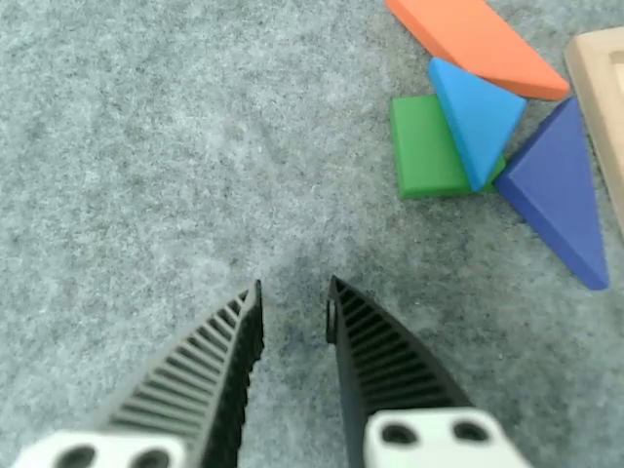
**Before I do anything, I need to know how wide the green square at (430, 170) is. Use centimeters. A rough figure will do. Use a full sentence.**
The width across the green square at (430, 170) works out to 2cm.

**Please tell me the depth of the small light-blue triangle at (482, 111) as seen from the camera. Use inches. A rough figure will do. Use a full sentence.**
In this image, the depth of the small light-blue triangle at (482, 111) is roughly 5in.

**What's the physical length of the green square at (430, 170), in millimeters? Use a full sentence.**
The longest visible dimension of the green square at (430, 170) is 34mm.

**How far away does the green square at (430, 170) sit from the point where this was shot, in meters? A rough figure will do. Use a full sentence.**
Measured from the camera, the green square at (430, 170) is 0.14m away.

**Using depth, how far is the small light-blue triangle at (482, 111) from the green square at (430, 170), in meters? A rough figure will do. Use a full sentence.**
Measured in 3D, the distance from the small light-blue triangle at (482, 111) to the green square at (430, 170) is 0.02m.

